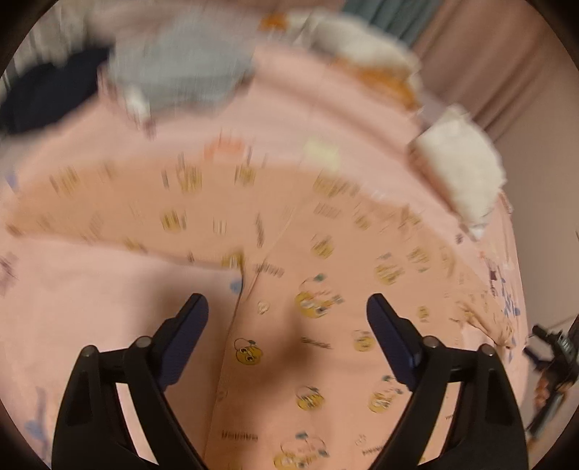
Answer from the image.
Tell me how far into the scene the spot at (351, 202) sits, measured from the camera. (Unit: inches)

In camera coordinates, the spot at (351, 202) has a depth of 11.6 in.

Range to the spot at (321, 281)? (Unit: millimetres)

The camera is separated from the spot at (321, 281) by 216 mm.

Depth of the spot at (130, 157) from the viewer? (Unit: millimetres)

In camera coordinates, the spot at (130, 157) has a depth of 207 mm.

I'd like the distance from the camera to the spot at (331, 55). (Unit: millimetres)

The range from the camera to the spot at (331, 55) is 498 mm.

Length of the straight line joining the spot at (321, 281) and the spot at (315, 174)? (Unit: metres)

Taking depth into account, the spot at (321, 281) and the spot at (315, 174) are 0.153 m apart.

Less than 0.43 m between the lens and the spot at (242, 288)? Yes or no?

yes

